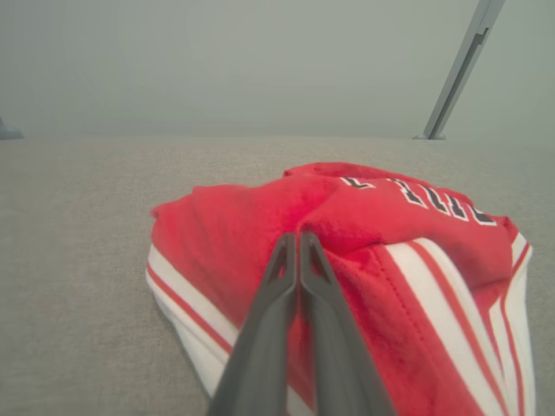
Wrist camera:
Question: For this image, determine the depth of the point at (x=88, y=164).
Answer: 0.276 m, roughly.

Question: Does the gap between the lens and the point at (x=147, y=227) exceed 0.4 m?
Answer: no

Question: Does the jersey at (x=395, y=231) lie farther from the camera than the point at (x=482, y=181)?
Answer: no

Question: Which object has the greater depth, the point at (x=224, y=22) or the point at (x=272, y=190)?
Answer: That would be the point at (x=224, y=22).

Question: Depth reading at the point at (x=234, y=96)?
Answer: Close to 0.585 m.

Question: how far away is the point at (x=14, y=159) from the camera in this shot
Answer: Looks like 0.275 m.

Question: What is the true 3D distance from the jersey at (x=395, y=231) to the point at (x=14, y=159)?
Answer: About 0.339 m.

